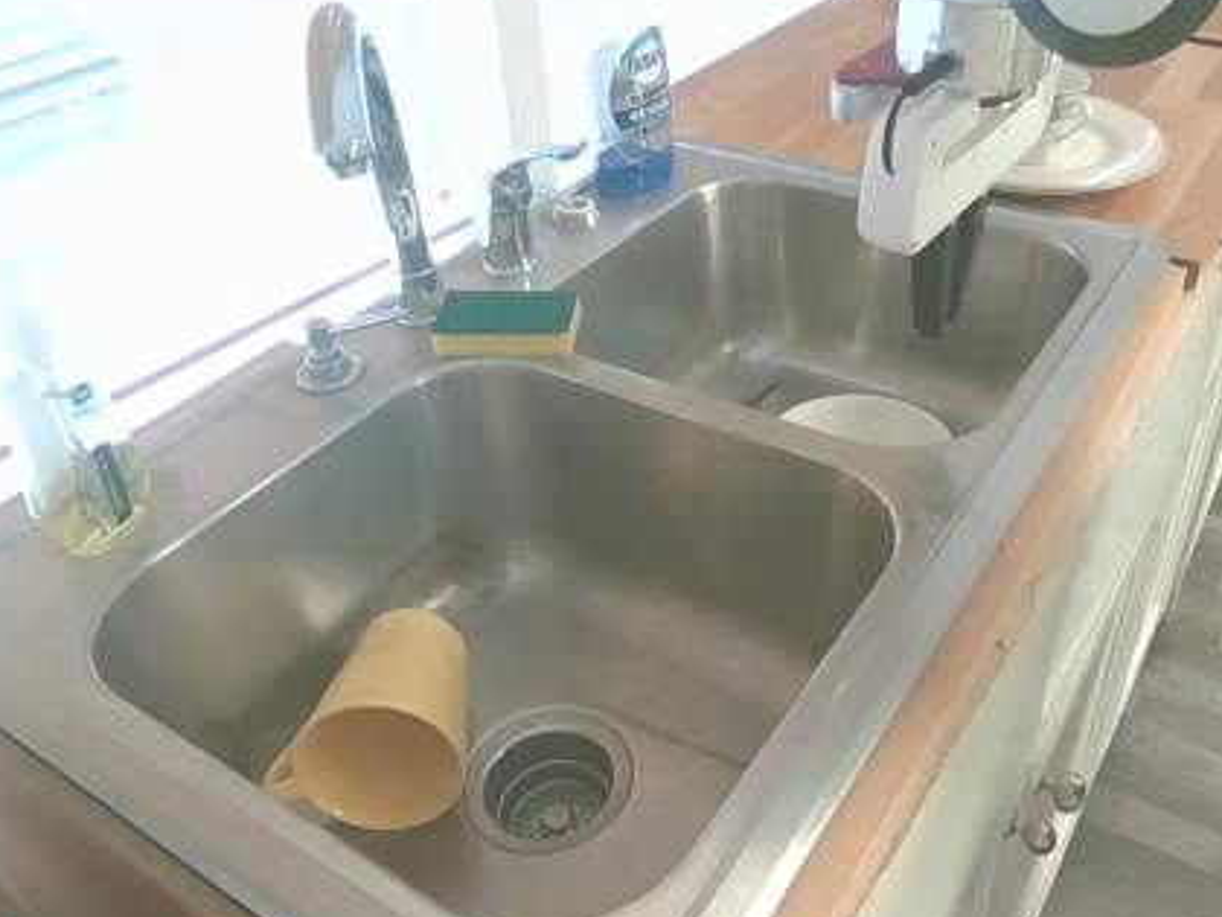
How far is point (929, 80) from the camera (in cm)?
61.2
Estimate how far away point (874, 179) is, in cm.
62.2
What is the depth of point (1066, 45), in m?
0.520
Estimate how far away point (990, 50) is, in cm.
61.5
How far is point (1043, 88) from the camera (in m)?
0.730
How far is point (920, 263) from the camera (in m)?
0.711
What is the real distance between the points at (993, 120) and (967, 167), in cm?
4.2
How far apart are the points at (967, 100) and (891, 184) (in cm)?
6.8
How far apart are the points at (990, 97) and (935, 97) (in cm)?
3.9
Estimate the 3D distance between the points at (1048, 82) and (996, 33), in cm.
13.5
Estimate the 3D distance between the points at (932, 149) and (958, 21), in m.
0.069
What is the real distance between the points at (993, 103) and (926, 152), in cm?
6.9
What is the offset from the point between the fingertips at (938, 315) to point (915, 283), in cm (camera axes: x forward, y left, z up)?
-3.6, 2.2, 1.8
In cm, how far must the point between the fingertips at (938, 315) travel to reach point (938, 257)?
7.0
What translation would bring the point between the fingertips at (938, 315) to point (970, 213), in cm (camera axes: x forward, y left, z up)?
-3.4, -1.4, 6.3
